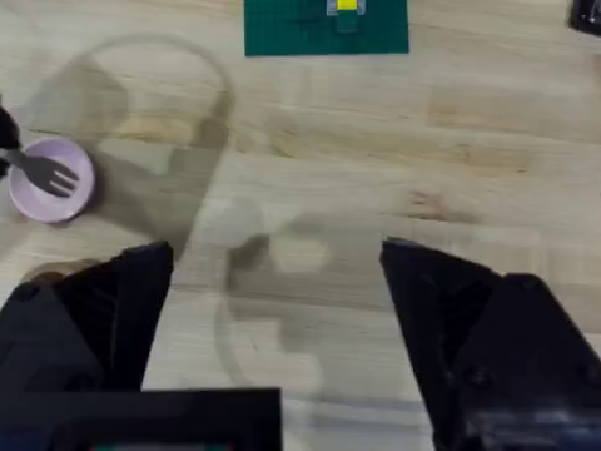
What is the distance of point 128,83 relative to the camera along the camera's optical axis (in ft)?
1.412

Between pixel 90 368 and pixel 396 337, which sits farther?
pixel 396 337

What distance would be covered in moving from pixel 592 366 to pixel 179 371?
0.368 meters

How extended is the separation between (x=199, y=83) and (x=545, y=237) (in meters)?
0.363

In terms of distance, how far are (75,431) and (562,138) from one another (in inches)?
19.34

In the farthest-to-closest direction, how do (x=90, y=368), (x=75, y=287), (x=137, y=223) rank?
(x=137, y=223) > (x=75, y=287) > (x=90, y=368)

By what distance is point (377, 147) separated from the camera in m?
0.445

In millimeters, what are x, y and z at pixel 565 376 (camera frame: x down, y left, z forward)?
(36, -63, 114)

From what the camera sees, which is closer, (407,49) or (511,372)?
(511,372)

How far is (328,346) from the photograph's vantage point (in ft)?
1.414

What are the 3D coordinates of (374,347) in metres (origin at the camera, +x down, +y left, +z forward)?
(0.114, -0.069, 0.434)

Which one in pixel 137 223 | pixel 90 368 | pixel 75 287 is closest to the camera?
pixel 90 368

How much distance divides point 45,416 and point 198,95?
38.1 centimetres

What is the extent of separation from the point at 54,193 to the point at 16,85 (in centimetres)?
15.5

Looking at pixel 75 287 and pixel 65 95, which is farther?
pixel 65 95

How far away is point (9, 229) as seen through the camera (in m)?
0.415

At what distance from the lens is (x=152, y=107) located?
0.431 metres

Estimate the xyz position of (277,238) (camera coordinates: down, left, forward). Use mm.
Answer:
(12, 22, 433)

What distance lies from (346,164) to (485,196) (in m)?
0.137

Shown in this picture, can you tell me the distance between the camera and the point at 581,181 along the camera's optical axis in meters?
0.458

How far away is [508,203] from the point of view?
451 millimetres

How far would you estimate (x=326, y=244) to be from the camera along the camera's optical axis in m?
0.436

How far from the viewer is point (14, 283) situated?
1.354ft
